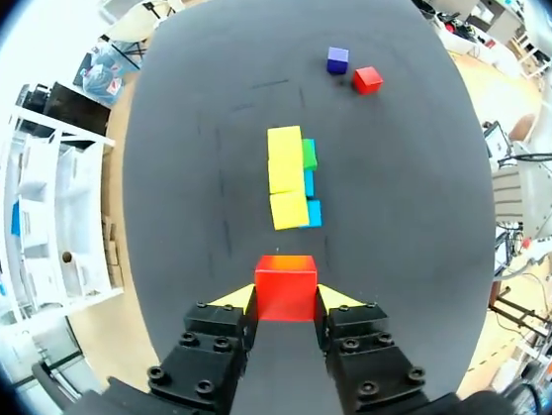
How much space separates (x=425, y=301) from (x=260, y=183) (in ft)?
1.009

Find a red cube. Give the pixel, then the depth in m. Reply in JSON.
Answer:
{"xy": [285, 287], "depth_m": 0.097}

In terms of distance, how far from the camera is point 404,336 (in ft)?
0.772

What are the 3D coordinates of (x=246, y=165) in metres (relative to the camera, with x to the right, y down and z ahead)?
(-0.040, -0.057, 0.282)

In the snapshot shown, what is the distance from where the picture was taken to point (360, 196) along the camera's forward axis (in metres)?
0.257

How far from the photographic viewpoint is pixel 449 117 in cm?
23.5

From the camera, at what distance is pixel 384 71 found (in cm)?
25.5

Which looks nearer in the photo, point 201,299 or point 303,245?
point 303,245

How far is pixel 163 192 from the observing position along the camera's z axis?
0.989 ft

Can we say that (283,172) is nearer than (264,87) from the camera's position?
Yes

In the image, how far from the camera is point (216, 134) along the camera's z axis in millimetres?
292

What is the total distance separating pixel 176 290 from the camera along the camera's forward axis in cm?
29.3

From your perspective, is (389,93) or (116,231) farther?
(116,231)

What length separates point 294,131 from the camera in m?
0.185

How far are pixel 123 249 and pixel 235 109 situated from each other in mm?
1405

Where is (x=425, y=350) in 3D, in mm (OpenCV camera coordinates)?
(256, 248, 225)

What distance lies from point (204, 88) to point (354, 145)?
0.861 feet

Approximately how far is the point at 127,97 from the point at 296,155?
182.4 centimetres
